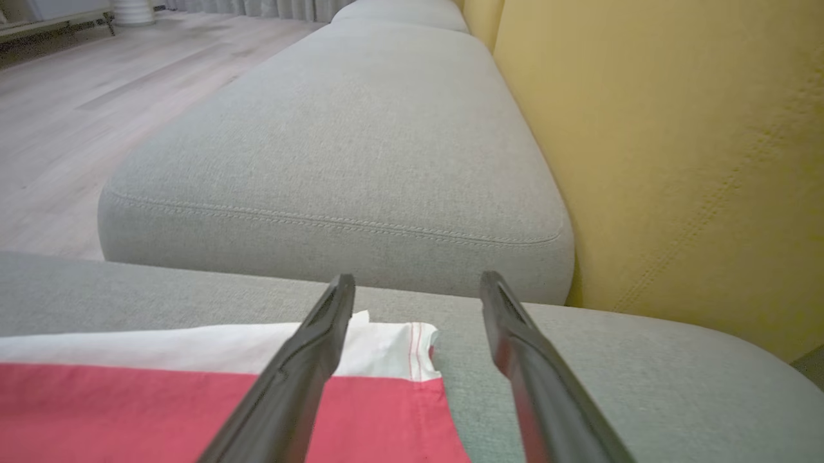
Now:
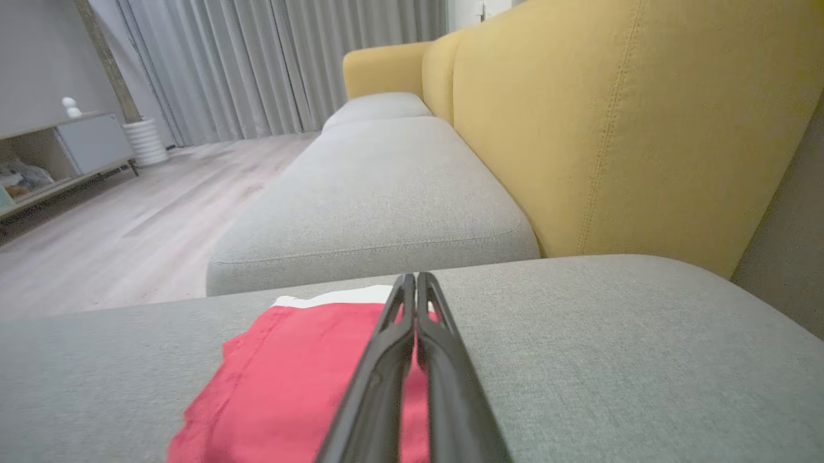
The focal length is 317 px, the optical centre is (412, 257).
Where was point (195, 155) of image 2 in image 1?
[185, 23]
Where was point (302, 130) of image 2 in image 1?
[314, 18]
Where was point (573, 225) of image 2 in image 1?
[640, 256]
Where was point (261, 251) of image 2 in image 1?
[171, 188]
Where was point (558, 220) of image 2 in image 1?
[619, 240]
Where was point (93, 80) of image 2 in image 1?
out of view
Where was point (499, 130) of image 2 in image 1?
[559, 76]
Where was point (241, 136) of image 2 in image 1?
[242, 11]
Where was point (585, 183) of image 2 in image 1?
[691, 205]
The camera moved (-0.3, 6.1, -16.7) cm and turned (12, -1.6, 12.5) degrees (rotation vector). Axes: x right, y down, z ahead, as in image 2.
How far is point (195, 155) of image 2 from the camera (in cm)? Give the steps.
Same point in image 1: (185, 23)
Lens distortion: too large to triangulate
Depth ≈ 281.3 cm
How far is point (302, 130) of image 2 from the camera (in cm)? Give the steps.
Same point in image 1: (314, 18)
Lens distortion: small
Corrected for the turn = (314, 18) rotated by (-12, 1.6, -12.5) degrees = (297, 132)
Disparity in x = 297 − 302 = -5 px, too small to triangulate
Depth ≈ 329.1 cm
